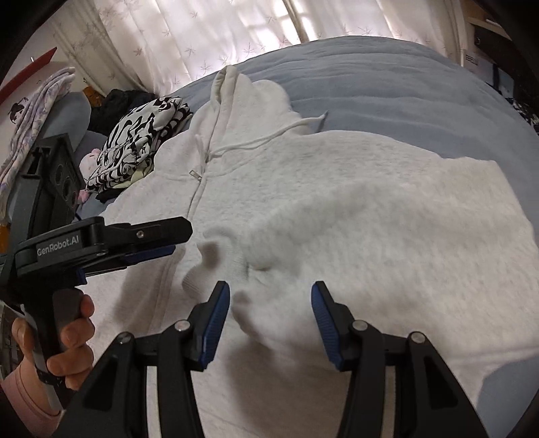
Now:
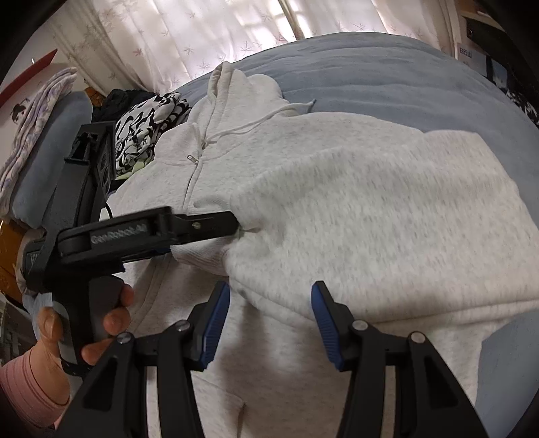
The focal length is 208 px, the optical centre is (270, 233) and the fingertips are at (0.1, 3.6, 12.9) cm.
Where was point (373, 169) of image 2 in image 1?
[398, 208]
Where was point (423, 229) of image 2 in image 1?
[444, 275]
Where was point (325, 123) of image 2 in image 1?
[342, 144]
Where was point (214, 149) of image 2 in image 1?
[219, 164]
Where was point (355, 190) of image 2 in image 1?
[378, 229]
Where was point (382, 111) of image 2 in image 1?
[398, 128]
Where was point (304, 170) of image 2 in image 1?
[325, 205]
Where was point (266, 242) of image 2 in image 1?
[278, 281]
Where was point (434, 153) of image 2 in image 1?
[457, 188]
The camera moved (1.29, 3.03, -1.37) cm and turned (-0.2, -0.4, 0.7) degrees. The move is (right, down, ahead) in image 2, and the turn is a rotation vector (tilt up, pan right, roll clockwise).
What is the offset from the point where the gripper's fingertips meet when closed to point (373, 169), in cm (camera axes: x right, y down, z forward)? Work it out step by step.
In image 1: (398, 208)
Lens distortion: too large to triangulate
Depth by eye ≈ 14.3 cm
Right of the camera ≈ 8.0 cm
Down from the camera ≈ -5.0 cm
From the fingertips = (right, down, depth) - fingertips = (8.0, -5.0, 14.3) - (0.1, 3.6, 12.9) = (7.9, -8.6, 1.4) cm
Would the fingertips close on that exact spot? no
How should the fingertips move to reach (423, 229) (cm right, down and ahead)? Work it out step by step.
In image 1: (444, 275)
Lens distortion: too large to triangulate
Depth by eye ≈ 11.7 cm
Right of the camera ≈ 10.8 cm
Down from the camera ≈ -0.2 cm
From the fingertips = (right, down, depth) - fingertips = (10.8, -0.2, 11.7) - (0.1, 3.6, 12.9) = (10.7, -3.8, -1.2) cm
Would the fingertips close on that exact spot? no
